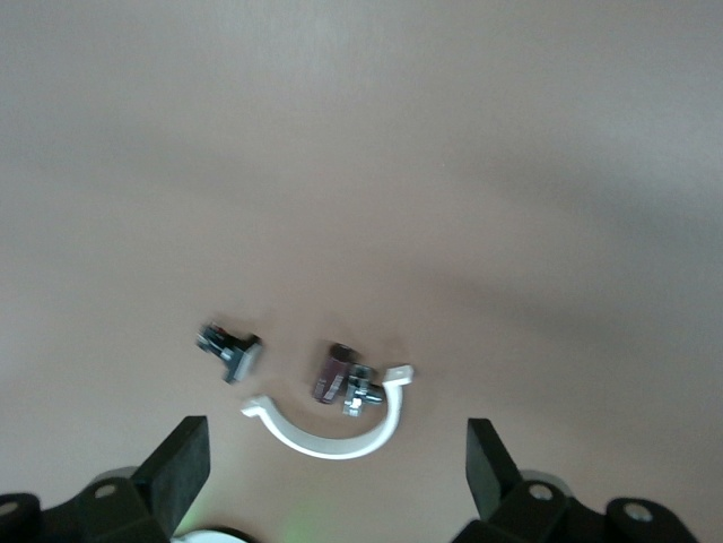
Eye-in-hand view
How far back from the lens is the spot at pixel (603, 375) in cm?
=> The camera sees the spot at pixel (603, 375) at a depth of 43.4 cm.
Verify: the spot at pixel (295, 355) has smaller depth from the camera than the spot at pixel (610, 204).
=> No.
Q: distance between the spot at pixel (295, 355) and the spot at pixel (581, 264) in cm?
=> A straight line from the spot at pixel (295, 355) to the spot at pixel (581, 264) would be 30.3 cm long.
How far does the spot at pixel (623, 258) sit from the spot at pixel (234, 270) in cm?
=> From the spot at pixel (234, 270) to the spot at pixel (623, 258) it is 37.2 cm.
Depth reading at the spot at pixel (623, 258) in cm?
=> The distance from the camera to the spot at pixel (623, 258) is 38.9 cm.
Work out whether the spot at pixel (269, 300) or the spot at pixel (581, 264) is the more distant one.
=> Between the spot at pixel (269, 300) and the spot at pixel (581, 264), the object deeper in the scene is the spot at pixel (269, 300).
Estimate the camera's range to the spot at pixel (234, 270). I need it in cm.
=> The depth of the spot at pixel (234, 270) is 45.4 cm.
